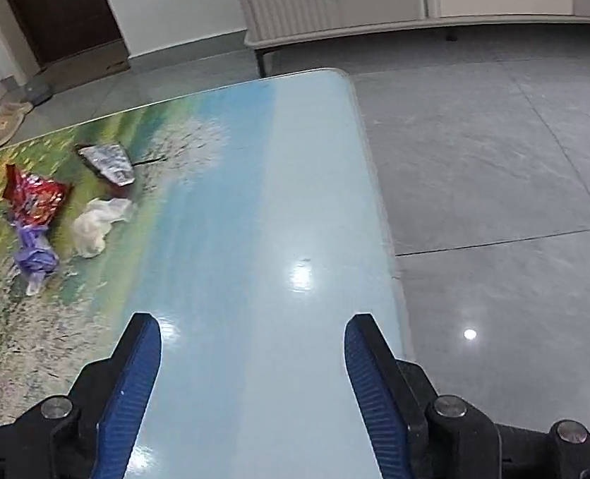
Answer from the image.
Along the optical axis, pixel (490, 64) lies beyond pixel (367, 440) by 1.09 m.
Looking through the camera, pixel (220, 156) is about 0.41 m away.
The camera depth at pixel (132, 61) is 1.74 m.
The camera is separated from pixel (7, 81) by 2.18 m.
